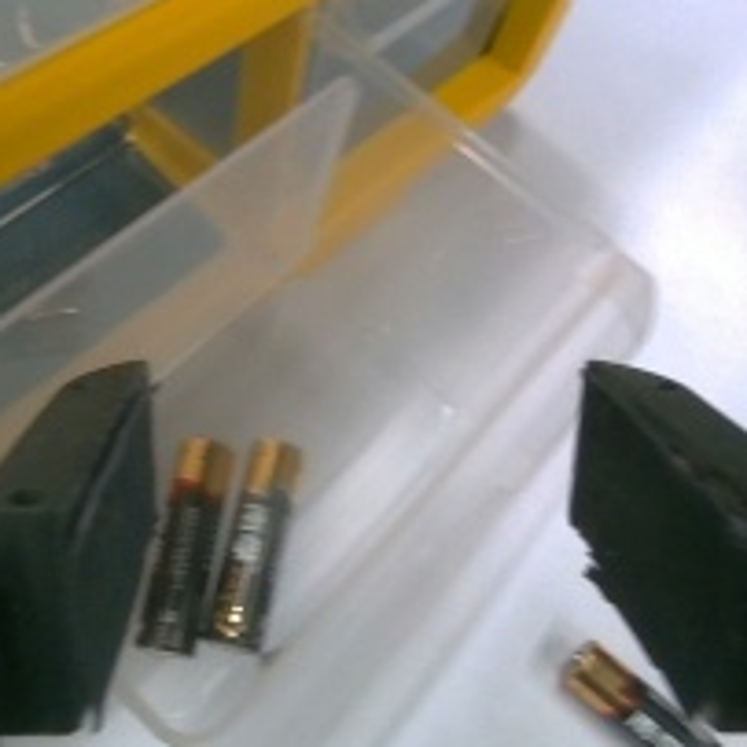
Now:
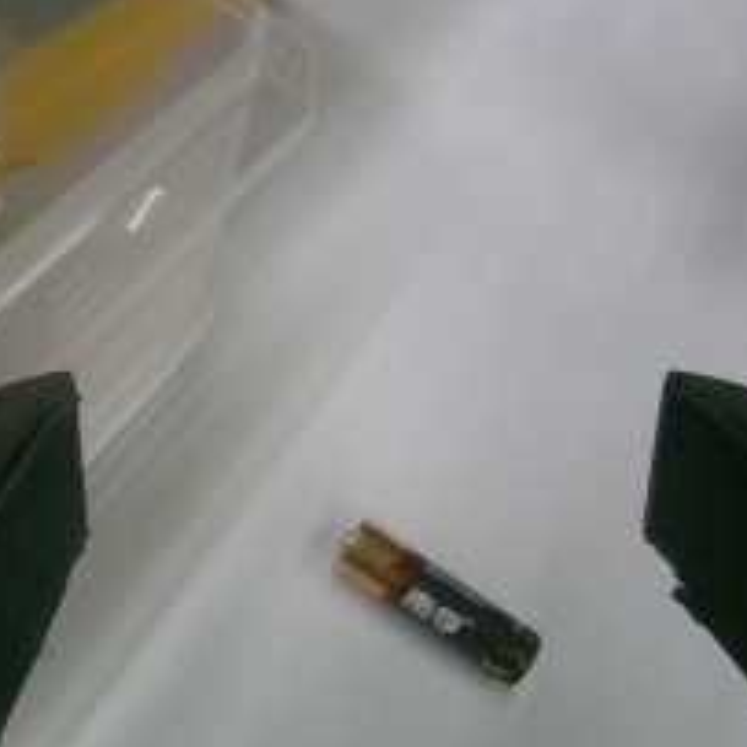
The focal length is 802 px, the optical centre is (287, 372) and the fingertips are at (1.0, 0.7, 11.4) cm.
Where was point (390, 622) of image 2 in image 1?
[612, 737]
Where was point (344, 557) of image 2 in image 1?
[575, 674]
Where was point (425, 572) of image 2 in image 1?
[650, 699]
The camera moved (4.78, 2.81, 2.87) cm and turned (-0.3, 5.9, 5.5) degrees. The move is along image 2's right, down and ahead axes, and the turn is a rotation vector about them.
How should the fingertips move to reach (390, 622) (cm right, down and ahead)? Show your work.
In image 1: (612, 737)
Lens distortion: small
With the camera's turn undone = (612, 737) rotated by (0.3, -5.9, -5.5) degrees = (550, 691)
Disparity in x = 550 − 390 = 160 px
Pixels from centre = 550 − 287 = 263 px
Depth = (focal length × move right − pixels from centre × move ahead) / disparity = (802 × 4.78 − 263 × 2.87) / 160 = (3833.56 − 754.81) / 160 = 3078.75 / 160 = 19.2 cm
Right of the camera = (x − centre x) × depth / focal length = (390 − 287) × 19.2 / 802 = 2.5 cm
Down from the camera = (y − centre y) × depth / focal length = (622 − 372) × 19.2 / 802 = 6.0 cm
Offset = (right, down, depth) − fingertips = (2.5, 6.0, 19.2) − (1.0, 0.7, 11.4) = (1.5, 5.3, 7.8) cm
Is that point where the fingertips would close? no
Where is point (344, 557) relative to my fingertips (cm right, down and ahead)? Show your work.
In image 1: (575, 674)
Lens distortion: small
With the camera's turn undone = (575, 674) rotated by (0.3, -5.9, -5.5) degrees = (511, 635)
Disparity in x = 511 − 344 = 167 px
Pixels from centre = 511 − 287 = 224 px
Depth = (focal length × move right − pixels from centre × move ahead) / disparity = (802 × 4.78 − 224 × 2.87) / 167 = (3833.56 − 642.88) / 167 = 3190.68 / 167 = 19.1 cm
Right of the camera = (x − centre x) × depth / focal length = (344 − 287) × 19.1 / 802 = 1.4 cm
Down from the camera = (y − centre y) × depth / focal length = (557 − 372) × 19.1 / 802 = 4.4 cm
Offset = (right, down, depth) − fingertips = (1.4, 4.4, 19.1) − (1.0, 0.7, 11.4) = (0.4, 3.7, 7.7) cm
Is that point where the fingertips would close? no
